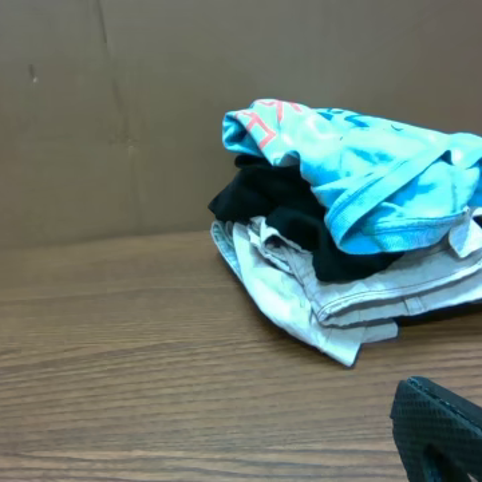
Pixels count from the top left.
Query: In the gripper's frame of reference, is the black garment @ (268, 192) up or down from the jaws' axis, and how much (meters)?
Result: down: 0.065 meters
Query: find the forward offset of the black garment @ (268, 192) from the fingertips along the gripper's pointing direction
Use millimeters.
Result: roughly 341 millimeters
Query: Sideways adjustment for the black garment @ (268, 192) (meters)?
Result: right: 0.077 meters
